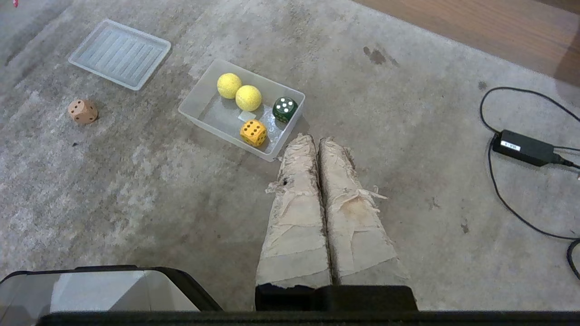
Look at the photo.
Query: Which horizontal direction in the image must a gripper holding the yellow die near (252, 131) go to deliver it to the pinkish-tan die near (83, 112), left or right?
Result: left
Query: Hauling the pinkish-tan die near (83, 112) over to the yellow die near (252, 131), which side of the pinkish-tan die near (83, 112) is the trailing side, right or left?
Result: left
